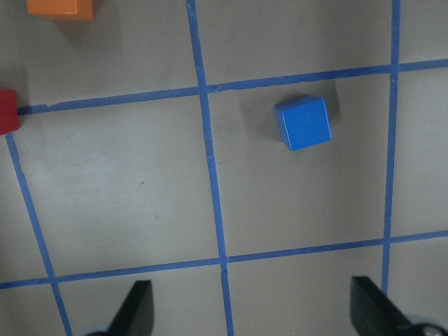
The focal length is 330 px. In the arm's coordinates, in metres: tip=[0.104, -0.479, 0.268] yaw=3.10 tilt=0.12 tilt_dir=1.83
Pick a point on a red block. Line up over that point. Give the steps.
Red block: at (8, 103)
Where the gripper would land: (227, 166)
Offset right in the picture ≈ -0.254 m
Offset up in the picture ≈ 0.089 m
Picture right, in the arm's axes = (cos(yaw), sin(yaw)) = (cos(3.10), sin(3.10)) = (-0.999, 0.042)
Picture up, in the arm's axes = (-sin(yaw), cos(yaw)) = (-0.042, -0.999)
Move = offset right * picture right + offset up * picture up = -0.254 * (-0.999, 0.042) + 0.089 * (-0.042, -0.999) = (0.250, -0.100) m
New position = tip + move = (0.104, -0.479) + (0.250, -0.100) = (0.354, -0.579) m
Length of the move = sqrt(0.250^2 + (-0.100)^2) = 0.269 m
Already lined up (within 0.02 m)? 0.269 >= 0.02, so no
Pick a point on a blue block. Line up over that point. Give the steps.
Blue block: at (302, 118)
Where the gripper would land: (227, 166)
Offset right in the picture ≈ 0.083 m
Offset up in the picture ≈ 0.064 m
Picture right, in the arm's axes = (cos(yaw), sin(yaw)) = (cos(3.10), sin(3.10)) = (-0.999, 0.042)
Picture up, in the arm's axes = (-sin(yaw), cos(yaw)) = (-0.042, -0.999)
Move = offset right * picture right + offset up * picture up = 0.083 * (-0.999, 0.042) + 0.064 * (-0.042, -0.999) = (-0.086, -0.060) m
New position = tip + move = (0.104, -0.479) + (-0.086, -0.060) = (0.018, -0.539) m
Length of the move = sqrt((-0.086)^2 + (-0.060)^2) = 0.105 m
Already lined up (within 0.02 m)? 0.105 >= 0.02, so no
